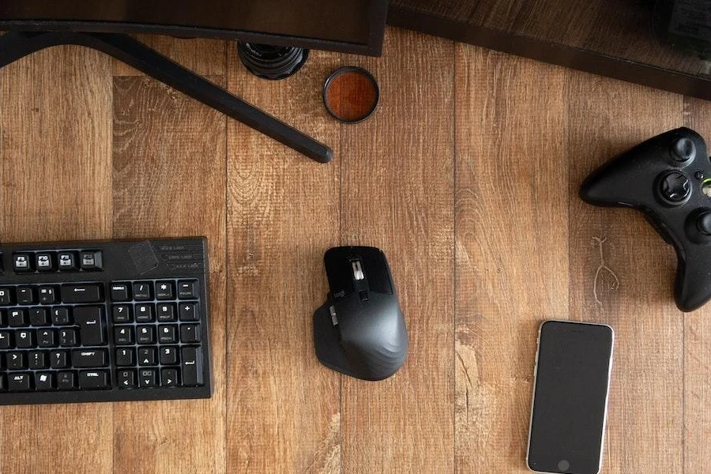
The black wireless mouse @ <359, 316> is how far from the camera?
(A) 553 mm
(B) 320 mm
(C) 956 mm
(C)

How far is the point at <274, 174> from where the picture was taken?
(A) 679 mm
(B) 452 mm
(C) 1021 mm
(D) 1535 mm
(C)

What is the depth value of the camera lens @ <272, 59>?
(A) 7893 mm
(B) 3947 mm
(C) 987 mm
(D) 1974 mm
(C)

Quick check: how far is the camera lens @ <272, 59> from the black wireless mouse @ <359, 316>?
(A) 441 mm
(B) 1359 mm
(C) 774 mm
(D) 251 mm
(D)

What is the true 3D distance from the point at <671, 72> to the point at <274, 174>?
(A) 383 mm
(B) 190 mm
(A)

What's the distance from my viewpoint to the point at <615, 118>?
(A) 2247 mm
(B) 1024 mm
(B)

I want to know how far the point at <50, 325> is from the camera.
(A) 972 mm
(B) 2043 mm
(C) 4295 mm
(A)

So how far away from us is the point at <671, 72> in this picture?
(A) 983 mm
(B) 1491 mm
(A)

